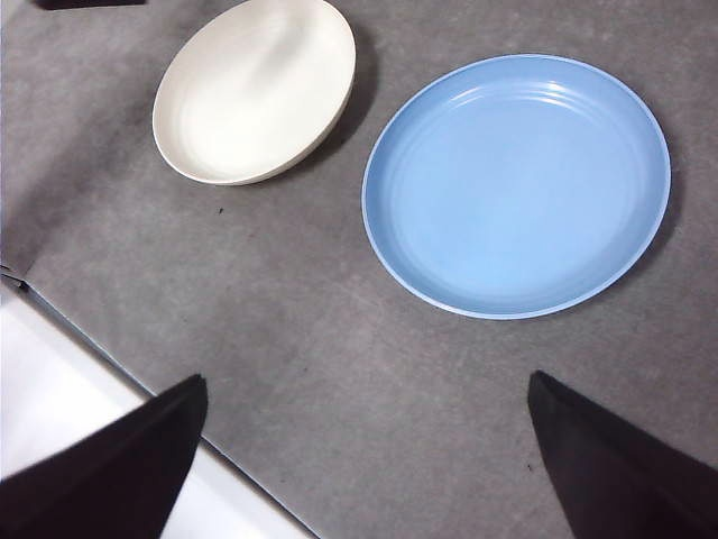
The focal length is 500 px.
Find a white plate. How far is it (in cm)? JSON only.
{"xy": [255, 89], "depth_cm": 47.2}
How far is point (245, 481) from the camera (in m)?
0.351
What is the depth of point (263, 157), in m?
0.438
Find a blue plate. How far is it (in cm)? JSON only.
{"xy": [517, 180], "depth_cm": 36.3}
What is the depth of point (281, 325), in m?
0.385
